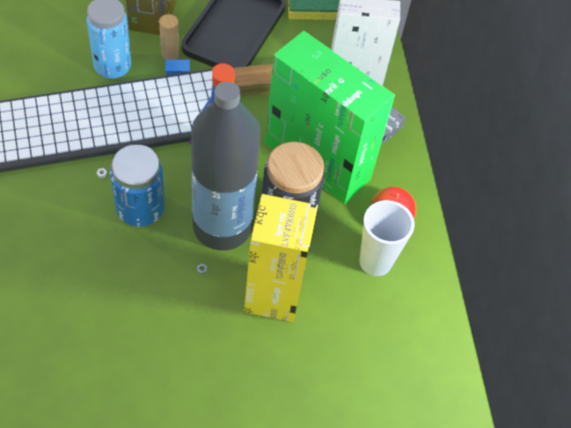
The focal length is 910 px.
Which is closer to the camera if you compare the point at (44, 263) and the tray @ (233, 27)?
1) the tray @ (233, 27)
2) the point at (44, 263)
2)
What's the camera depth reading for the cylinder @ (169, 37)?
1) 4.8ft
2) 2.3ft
1)
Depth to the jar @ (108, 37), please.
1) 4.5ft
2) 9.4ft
1)
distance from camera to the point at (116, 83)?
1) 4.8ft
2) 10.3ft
1)
